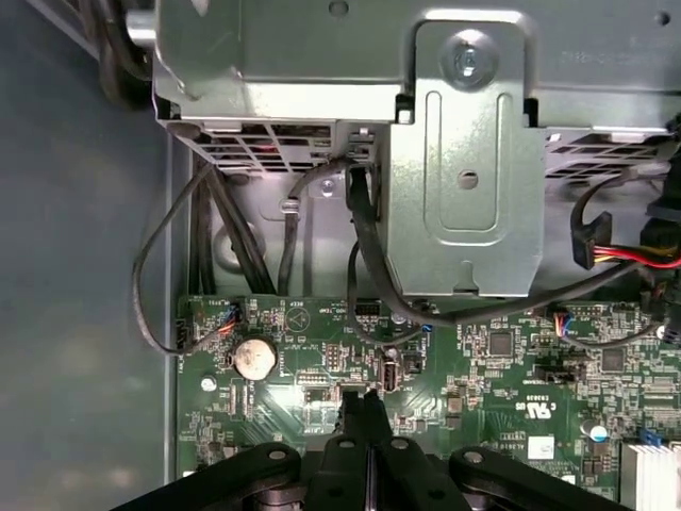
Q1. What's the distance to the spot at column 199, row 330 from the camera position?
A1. about 8.3 inches

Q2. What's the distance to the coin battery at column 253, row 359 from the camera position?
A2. about 8.1 inches

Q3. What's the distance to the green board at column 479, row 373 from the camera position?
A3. about 8.4 inches

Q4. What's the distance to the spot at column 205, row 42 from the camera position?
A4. about 4.9 inches

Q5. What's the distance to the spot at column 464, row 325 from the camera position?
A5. about 8.4 inches

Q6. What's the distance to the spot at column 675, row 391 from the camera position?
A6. about 8.4 inches

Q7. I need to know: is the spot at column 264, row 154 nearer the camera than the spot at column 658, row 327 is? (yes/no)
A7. yes

